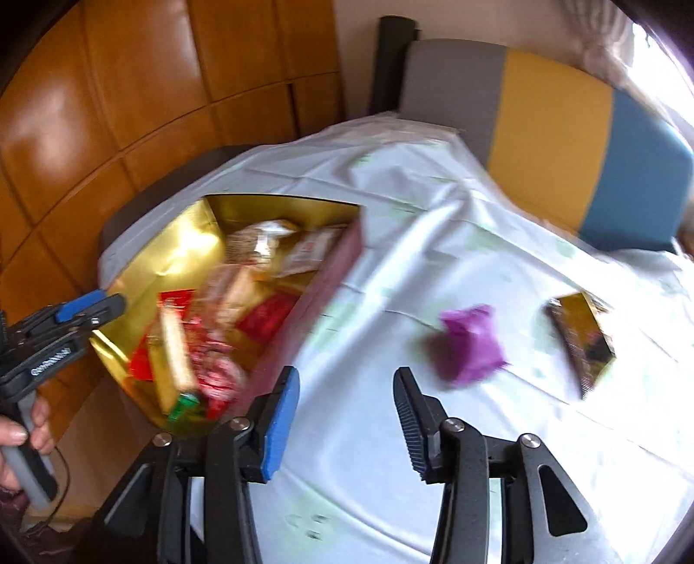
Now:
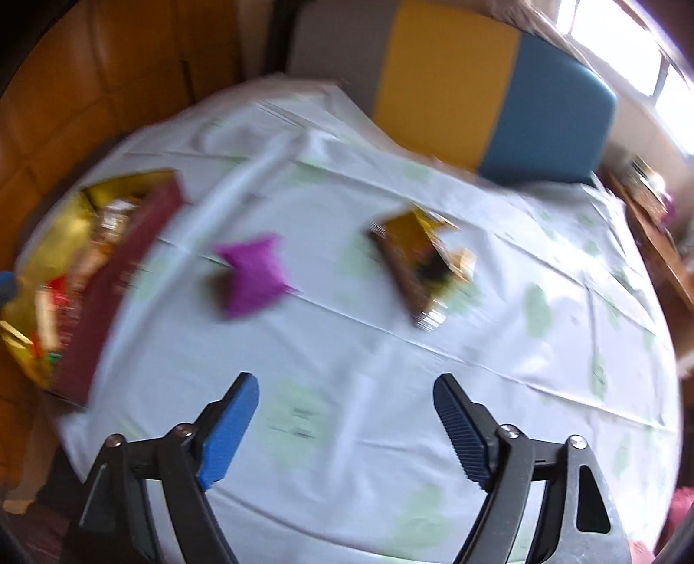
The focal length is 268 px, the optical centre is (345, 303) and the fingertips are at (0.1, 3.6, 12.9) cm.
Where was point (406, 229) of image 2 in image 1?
[577, 310]
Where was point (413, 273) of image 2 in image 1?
[583, 352]
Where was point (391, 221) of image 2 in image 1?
[565, 301]
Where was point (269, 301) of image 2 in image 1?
[487, 373]
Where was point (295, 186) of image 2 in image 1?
[477, 250]
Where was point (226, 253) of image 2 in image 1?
[451, 320]
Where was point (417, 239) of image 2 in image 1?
[587, 322]
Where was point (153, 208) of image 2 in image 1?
[348, 248]
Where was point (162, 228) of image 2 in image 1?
[348, 271]
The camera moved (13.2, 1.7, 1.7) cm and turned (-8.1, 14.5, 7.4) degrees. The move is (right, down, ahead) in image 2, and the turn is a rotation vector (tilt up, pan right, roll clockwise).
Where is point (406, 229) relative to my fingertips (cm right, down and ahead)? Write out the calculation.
Same point in image 1: (577, 310)
Lens distortion: too large to triangulate
Depth ≈ 24.1 cm
Right of the camera ≈ 5.8 cm
Down from the camera ≈ -7.0 cm
Offset = (right, down, depth) − fingertips = (5.8, -7.0, 24.1) − (0.1, 3.6, 12.9) = (5.7, -10.6, 11.2) cm
Between the fingers? no
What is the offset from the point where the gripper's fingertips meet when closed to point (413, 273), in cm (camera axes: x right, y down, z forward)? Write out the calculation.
Same point in image 1: (583, 352)
Lens distortion: too large to triangulate
Depth ≈ 23.0 cm
Right of the camera ≈ 6.0 cm
Down from the camera ≈ -2.6 cm
Offset = (right, down, depth) − fingertips = (6.0, -2.6, 23.0) − (0.1, 3.6, 12.9) = (5.9, -6.2, 10.1) cm
Between the fingers? no
